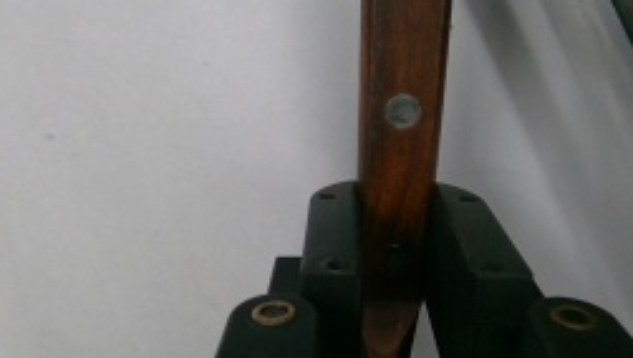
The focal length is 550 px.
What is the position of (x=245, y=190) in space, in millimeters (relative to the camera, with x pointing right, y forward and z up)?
(-17, 131, -3)

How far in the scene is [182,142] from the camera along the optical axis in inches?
5.22

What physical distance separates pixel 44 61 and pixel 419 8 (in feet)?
0.328

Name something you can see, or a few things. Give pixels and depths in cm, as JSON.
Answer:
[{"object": "wooden-handled metal fork", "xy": [409, 46], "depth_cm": 8.1}]

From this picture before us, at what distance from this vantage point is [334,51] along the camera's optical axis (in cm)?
12.9

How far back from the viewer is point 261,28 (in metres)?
0.131

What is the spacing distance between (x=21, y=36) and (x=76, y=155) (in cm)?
3.3

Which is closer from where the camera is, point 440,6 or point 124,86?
point 440,6

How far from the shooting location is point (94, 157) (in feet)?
0.443

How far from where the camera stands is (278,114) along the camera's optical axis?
13.0 centimetres

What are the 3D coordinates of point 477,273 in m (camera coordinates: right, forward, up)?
(0.021, 0.069, -0.012)

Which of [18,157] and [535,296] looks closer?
[535,296]

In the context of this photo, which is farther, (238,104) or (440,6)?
(238,104)

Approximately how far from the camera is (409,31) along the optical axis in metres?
0.081

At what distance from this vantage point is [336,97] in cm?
12.9

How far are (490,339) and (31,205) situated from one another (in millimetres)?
115

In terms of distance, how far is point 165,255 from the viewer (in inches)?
5.23

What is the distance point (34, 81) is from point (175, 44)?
3.7 cm
